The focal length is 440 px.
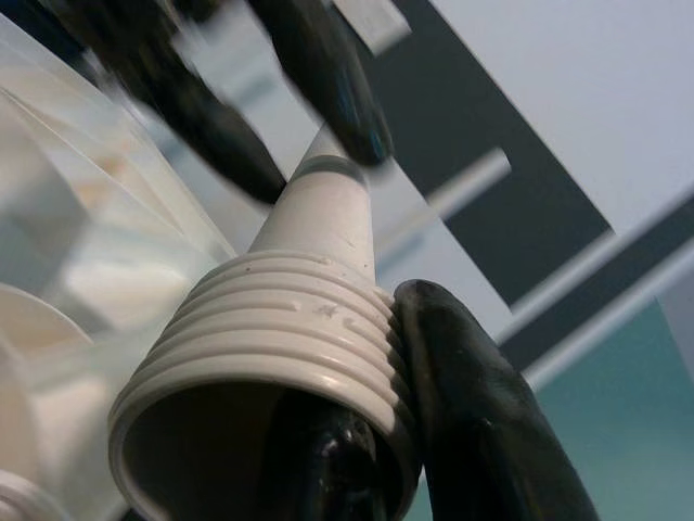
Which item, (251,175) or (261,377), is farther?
(251,175)

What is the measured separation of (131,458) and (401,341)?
0.145ft

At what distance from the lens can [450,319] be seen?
6.9 cm

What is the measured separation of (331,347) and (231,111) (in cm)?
12.7

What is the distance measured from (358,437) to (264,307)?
0.072ft

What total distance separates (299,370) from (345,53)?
0.103 m

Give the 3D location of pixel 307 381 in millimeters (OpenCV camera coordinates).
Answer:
(-5, 16, 55)

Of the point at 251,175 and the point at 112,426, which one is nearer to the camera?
the point at 112,426

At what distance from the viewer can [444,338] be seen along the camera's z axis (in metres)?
0.064

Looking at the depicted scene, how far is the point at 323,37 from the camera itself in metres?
0.126

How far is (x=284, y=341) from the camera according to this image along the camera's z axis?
0.191 feet

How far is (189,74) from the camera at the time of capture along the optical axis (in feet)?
0.498

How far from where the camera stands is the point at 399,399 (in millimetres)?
63

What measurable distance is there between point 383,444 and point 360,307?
2.1 centimetres

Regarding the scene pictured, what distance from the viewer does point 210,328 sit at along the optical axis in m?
0.061

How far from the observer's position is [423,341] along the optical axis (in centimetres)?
6.5

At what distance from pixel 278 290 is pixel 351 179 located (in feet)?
0.233

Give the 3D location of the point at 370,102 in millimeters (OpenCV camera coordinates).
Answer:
(7, -46, 131)

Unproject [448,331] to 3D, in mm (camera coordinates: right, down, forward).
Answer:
(15, 12, 66)

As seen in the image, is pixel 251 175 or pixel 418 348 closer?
pixel 418 348

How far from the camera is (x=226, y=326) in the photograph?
6.1 centimetres
